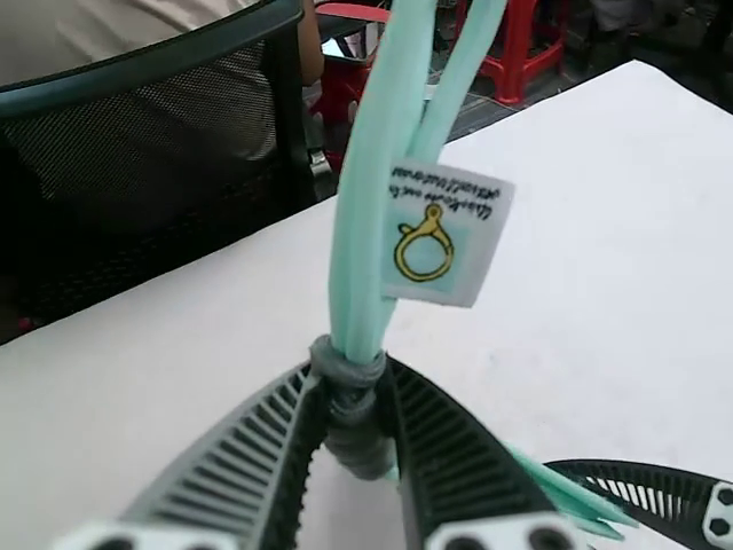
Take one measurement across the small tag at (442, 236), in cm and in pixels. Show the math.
True span ≈ 3.3 cm
Edges: (430, 300), (455, 168)
Span in the image = √((455 − 430)² + (300 − 168)²) = 134 px
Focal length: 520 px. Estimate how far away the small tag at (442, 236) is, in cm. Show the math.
Distance = focal length × true span / span in the image = 520 × 3.3 / 134 = 12.8 cm
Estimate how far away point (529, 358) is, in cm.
49.8
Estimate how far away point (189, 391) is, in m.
0.47
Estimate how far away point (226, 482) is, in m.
0.09
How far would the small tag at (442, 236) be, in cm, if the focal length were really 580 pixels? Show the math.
Distance = focal length × true span / span in the image = 580 × 3.3 / 134 = 14.3 cm
